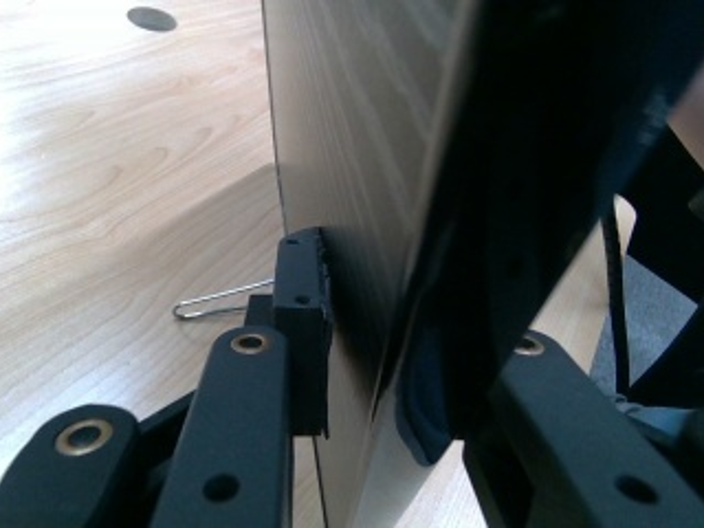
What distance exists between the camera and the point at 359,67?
0.234ft

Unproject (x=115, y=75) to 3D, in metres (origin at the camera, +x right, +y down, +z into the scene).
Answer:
(-0.204, -0.163, 0.391)

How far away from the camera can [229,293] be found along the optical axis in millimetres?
294

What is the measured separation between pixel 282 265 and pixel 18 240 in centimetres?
24.8

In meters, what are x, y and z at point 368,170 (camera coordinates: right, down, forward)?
(0.002, -0.014, 0.070)

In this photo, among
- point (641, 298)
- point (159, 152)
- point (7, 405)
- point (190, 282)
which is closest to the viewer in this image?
point (7, 405)

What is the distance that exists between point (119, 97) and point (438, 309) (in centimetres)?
40.2

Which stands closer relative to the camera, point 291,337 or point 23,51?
point 291,337

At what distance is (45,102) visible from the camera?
0.341 m

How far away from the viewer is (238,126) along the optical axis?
407mm

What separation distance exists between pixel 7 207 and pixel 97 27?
0.248 m

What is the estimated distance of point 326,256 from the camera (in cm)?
11.7

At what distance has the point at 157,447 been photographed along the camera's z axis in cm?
6.6

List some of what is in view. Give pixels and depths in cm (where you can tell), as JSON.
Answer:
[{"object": "board", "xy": [359, 199], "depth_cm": 7.8}, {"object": "bent wire clip", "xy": [221, 300]}]

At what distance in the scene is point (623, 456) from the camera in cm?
5.8

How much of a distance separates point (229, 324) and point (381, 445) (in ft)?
0.706

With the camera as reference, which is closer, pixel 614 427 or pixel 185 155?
pixel 614 427

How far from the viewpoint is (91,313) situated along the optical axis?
252 millimetres
